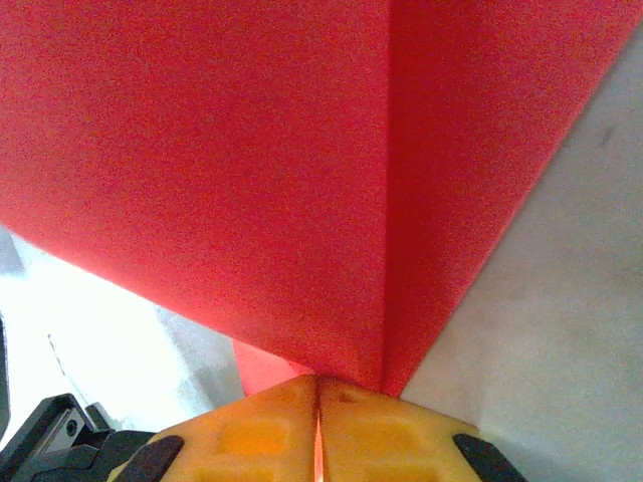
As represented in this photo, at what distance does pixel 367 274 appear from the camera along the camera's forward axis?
68 millimetres

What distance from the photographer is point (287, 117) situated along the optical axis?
0.07 metres

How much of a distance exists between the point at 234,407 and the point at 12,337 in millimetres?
706

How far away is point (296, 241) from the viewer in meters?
0.08

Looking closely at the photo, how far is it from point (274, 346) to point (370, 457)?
4.5 cm

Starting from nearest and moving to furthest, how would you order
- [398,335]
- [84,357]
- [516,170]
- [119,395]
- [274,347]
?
1. [516,170]
2. [398,335]
3. [274,347]
4. [119,395]
5. [84,357]

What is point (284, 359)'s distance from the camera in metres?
0.10

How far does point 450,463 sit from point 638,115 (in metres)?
0.05

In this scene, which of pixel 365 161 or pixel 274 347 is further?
pixel 274 347

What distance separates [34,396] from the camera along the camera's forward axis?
24.87 inches

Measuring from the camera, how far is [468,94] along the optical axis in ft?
0.15

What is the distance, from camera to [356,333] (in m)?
0.07

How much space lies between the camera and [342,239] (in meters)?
0.07

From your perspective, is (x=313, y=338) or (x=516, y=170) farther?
(x=313, y=338)

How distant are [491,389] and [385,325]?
1.9cm

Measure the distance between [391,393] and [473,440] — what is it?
18mm

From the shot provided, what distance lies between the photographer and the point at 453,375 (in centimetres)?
6.4

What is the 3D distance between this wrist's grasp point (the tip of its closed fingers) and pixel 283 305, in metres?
0.02

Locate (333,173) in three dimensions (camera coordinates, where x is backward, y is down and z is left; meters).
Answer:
(-0.065, -0.012, -0.002)

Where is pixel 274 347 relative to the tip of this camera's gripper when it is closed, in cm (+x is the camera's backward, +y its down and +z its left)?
(-0.5, -1.0, 1.2)

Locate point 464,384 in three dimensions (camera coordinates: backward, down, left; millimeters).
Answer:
(-63, 22, -23)

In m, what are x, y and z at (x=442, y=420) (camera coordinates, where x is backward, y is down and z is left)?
(-0.068, 0.030, -0.021)

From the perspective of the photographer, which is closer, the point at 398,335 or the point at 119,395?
the point at 398,335

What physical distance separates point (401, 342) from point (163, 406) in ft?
0.66

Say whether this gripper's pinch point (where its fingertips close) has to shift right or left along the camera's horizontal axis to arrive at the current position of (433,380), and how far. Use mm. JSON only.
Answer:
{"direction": "right", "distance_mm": 19}

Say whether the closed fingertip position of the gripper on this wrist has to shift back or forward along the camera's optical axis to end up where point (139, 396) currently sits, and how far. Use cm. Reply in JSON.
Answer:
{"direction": "forward", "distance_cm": 17.3}

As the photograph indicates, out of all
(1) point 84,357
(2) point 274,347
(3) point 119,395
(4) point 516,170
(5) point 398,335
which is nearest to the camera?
(4) point 516,170
